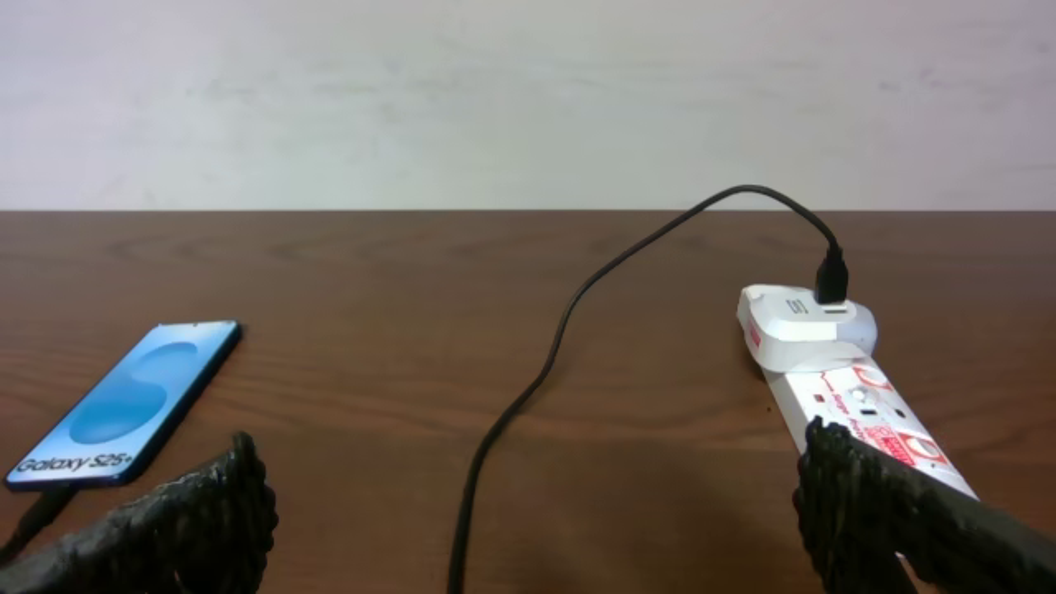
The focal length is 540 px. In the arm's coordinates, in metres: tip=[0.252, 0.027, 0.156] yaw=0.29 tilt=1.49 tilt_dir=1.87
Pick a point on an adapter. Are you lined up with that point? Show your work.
Adapter: pixel (809, 322)
Spot straight below the gripper: below the image
Gap right in the image ≈ 0.161 m
Gap up in the image ≈ 0.199 m
Image right, in the arm's axes = (cos(yaw), sin(yaw)) = (cos(0.29), sin(0.29)) = (0.958, 0.286)
Image up, in the arm's axes = (-sin(yaw), cos(yaw)) = (-0.286, 0.958)
Move = gap right * image right + gap up * image up = 0.161 * (0.958, 0.286) + 0.199 * (-0.286, 0.958) = (0.097, 0.237) m
New position = tip + move = (0.252, 0.027) + (0.097, 0.237) = (0.349, 0.264) m
Distance to move = sqrt(0.097^2 + 0.237^2) = 0.256 m
Lined up (within 0.02 m)? 0.256 >= 0.02, so no
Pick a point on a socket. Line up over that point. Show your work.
Socket: pixel (867, 413)
Spot straight below the gripper: below the image
Gap right in the image ≈ 0.179 m
Gap up in the image ≈ 0.155 m
Image right, in the arm's axes = (cos(yaw), sin(yaw)) = (cos(0.29), sin(0.29)) = (0.958, 0.286)
Image up, in the arm's axes = (-sin(yaw), cos(yaw)) = (-0.286, 0.958)
Move = gap right * image right + gap up * image up = 0.179 * (0.958, 0.286) + 0.155 * (-0.286, 0.958) = (0.127, 0.200) m
New position = tip + move = (0.252, 0.027) + (0.127, 0.200) = (0.379, 0.227) m
Distance to move = sqrt(0.127^2 + 0.200^2) = 0.237 m
Lined up already (within 0.02 m)? 0.237 >= 0.02, so no
